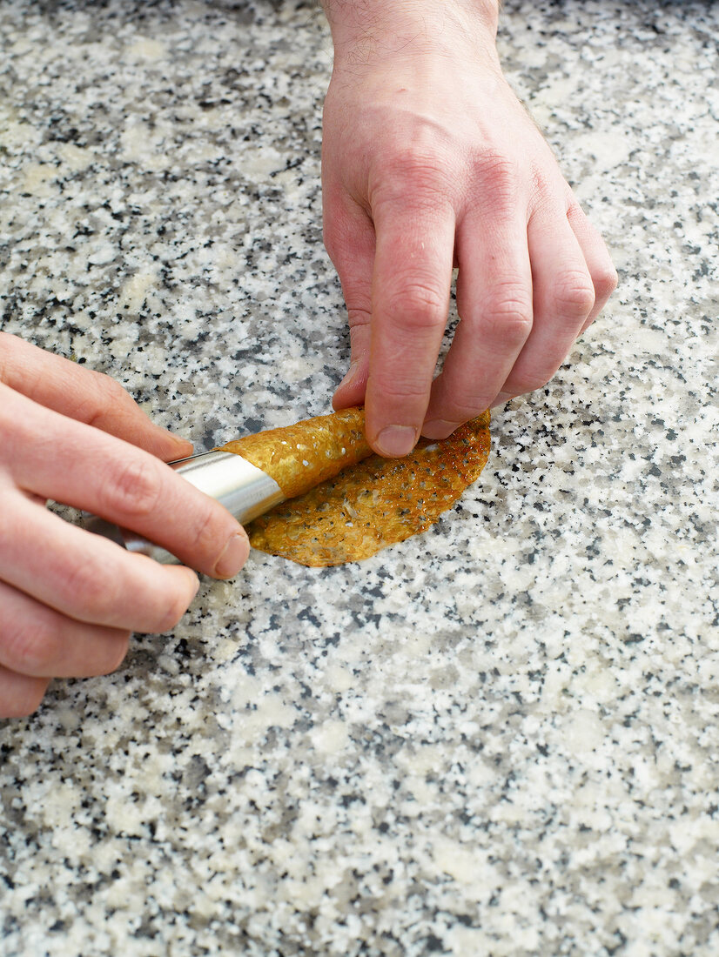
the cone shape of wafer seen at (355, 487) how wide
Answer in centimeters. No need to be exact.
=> Roughly 5 cm
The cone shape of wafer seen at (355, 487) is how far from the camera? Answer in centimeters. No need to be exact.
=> Roughly 37 cm
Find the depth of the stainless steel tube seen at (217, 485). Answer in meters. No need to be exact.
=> Roughly 0.34 m
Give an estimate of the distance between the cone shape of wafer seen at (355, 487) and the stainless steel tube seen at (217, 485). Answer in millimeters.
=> Roughly 56 mm
